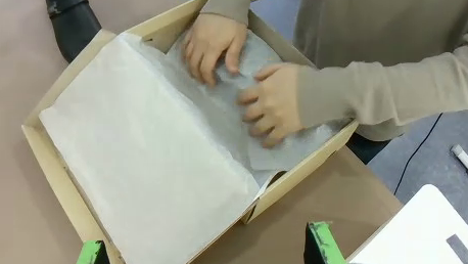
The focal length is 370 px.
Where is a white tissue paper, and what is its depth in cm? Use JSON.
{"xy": [167, 165], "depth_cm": 47.3}
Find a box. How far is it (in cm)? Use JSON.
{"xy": [160, 30], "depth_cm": 59.7}
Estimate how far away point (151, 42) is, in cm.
60.6
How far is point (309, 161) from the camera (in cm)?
45.2
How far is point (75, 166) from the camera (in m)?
0.532
